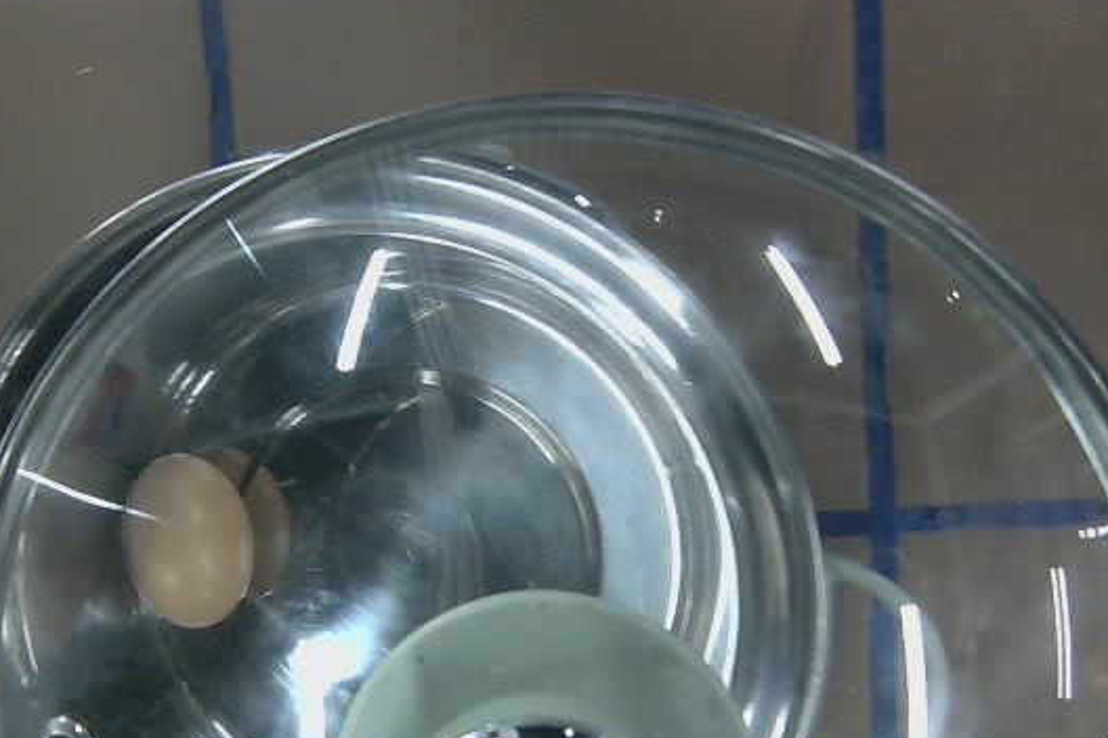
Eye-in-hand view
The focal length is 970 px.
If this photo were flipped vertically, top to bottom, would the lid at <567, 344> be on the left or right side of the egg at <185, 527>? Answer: right
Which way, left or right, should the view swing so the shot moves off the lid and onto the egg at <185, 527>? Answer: left
